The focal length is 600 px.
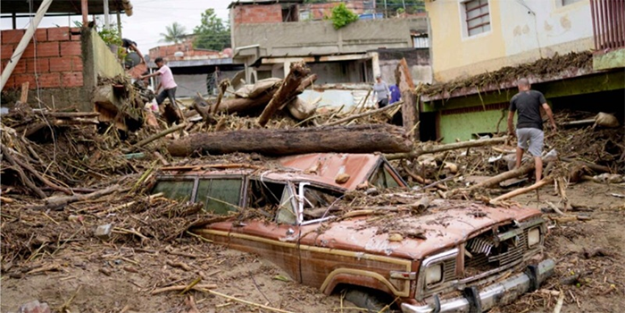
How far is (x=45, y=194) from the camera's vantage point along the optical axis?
8570 mm

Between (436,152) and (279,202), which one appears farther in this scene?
(436,152)

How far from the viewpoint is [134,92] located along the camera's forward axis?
13.0 m

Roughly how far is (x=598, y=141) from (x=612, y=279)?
6123 mm

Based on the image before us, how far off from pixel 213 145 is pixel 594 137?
285 inches

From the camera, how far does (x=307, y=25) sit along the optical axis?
30.7 meters

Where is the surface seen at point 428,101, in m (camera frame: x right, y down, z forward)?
(3.39, -1.61, 17.67)

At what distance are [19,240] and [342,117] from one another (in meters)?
7.46

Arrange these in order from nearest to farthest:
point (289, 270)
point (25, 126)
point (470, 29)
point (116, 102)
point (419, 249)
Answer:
point (419, 249)
point (289, 270)
point (25, 126)
point (116, 102)
point (470, 29)

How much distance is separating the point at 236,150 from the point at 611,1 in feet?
22.6

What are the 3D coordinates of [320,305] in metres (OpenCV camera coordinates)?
(0.06, 1.26, 5.10)

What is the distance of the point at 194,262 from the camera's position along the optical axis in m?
6.00

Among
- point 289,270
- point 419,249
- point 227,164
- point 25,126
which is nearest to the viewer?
point 419,249

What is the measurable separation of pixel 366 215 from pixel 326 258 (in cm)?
78

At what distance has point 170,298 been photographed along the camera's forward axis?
530cm

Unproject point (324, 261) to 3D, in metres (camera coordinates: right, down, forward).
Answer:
(0.10, 0.91, 5.21)

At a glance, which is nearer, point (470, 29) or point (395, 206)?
point (395, 206)

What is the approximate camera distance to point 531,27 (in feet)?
47.9

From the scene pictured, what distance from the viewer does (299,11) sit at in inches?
1422

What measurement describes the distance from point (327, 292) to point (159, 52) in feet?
132

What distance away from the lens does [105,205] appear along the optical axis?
793 cm

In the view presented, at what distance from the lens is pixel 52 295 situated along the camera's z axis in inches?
202

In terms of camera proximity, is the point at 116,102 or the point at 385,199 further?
the point at 116,102
